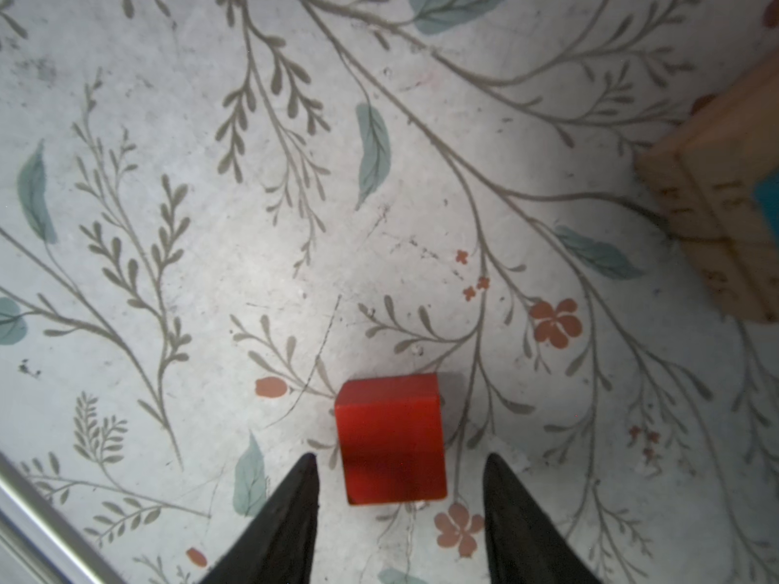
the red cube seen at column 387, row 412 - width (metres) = 0.029
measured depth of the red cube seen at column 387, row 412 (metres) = 0.090
